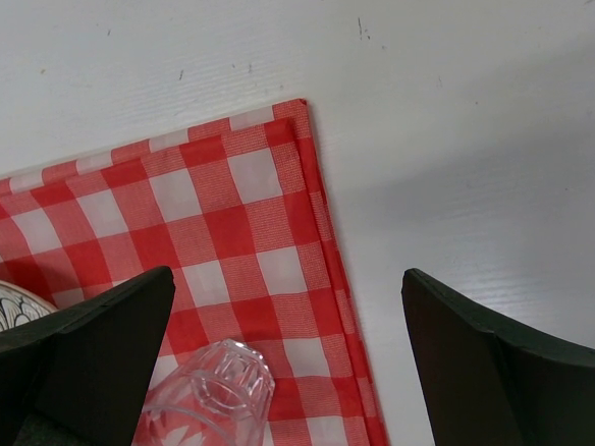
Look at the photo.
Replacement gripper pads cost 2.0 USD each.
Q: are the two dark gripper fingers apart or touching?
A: They're apart, with a wide gap between them.
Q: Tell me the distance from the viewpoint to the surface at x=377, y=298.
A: 26.2 cm.
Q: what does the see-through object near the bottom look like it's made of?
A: clear plastic or glass
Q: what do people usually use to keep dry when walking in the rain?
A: an umbrella or raincoat
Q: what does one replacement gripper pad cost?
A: One replacement pad costs 2.0 USD.
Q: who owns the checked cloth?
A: can't tell from a photo
